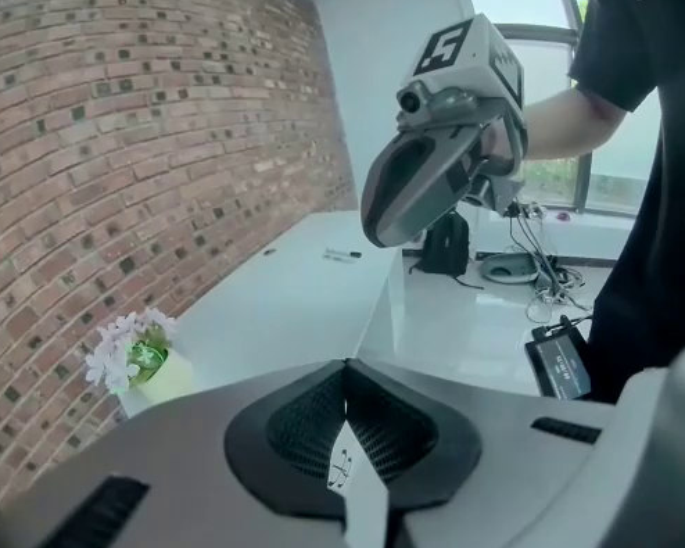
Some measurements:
Pixel (257, 138) sits 32.6 in from the camera.
From the lens, pixel (236, 83) is about 25.7 in away.
The scene depth at pixel (494, 240) is 59.8 in.
The distance between the lens and pixel (278, 167) is 38.6 in.
The camera sees pixel (481, 279) at a depth of 58.6 in.
The distance of pixel (309, 197) from pixel (481, 279) is about 56.7 in.
From the viewpoint of this photo, pixel (309, 197) is 49.1 in away.
